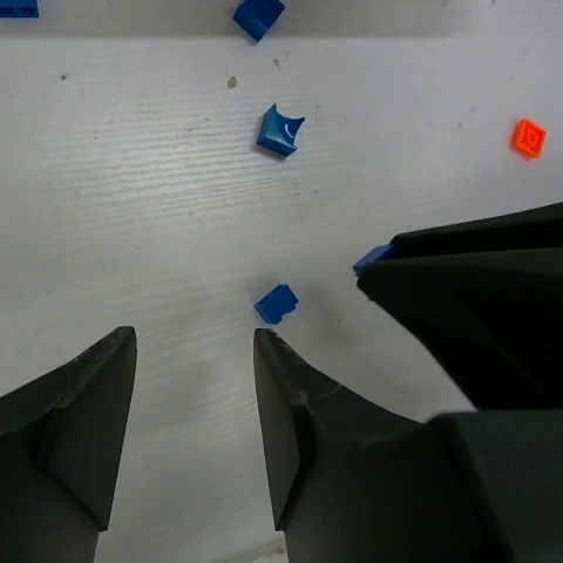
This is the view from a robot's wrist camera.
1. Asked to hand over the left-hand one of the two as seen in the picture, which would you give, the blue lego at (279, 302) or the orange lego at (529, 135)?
the blue lego
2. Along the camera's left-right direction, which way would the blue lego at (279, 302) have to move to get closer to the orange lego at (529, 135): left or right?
right
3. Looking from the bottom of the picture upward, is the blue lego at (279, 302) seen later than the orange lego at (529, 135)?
no
